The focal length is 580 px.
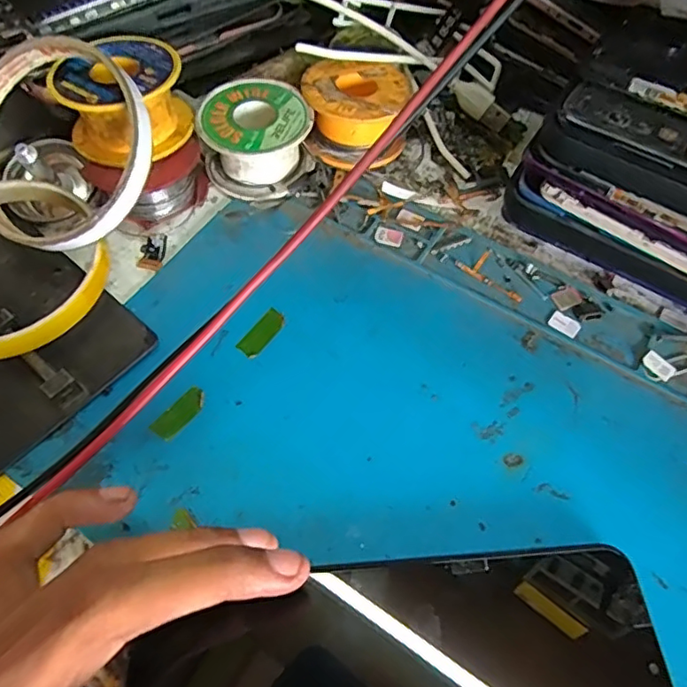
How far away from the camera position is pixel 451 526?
0.663ft

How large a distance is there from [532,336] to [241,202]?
147mm

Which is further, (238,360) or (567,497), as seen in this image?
(238,360)

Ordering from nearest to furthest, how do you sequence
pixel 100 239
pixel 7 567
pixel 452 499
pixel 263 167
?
pixel 7 567, pixel 452 499, pixel 100 239, pixel 263 167

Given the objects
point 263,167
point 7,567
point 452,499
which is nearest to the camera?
point 7,567

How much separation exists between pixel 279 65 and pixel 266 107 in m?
0.038

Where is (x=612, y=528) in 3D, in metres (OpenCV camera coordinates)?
(0.095, 0.065, 0.204)

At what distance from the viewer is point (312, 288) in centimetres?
25.1

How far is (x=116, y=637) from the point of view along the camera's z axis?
0.442 ft

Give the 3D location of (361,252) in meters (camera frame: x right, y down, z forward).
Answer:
(0.008, -0.042, 0.264)

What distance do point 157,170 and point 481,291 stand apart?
15.1 centimetres

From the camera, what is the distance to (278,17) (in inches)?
12.24

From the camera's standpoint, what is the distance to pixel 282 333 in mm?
239

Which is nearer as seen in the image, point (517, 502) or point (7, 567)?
point (7, 567)

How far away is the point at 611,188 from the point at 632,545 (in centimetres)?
13.2

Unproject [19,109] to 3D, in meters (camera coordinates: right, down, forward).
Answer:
(-0.149, -0.108, 0.265)

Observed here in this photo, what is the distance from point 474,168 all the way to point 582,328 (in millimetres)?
101

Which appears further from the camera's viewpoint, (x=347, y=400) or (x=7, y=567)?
(x=347, y=400)

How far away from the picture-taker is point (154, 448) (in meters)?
0.212

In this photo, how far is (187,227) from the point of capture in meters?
0.269

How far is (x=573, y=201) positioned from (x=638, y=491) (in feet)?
0.383

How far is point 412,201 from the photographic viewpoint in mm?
281

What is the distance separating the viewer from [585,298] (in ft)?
0.835
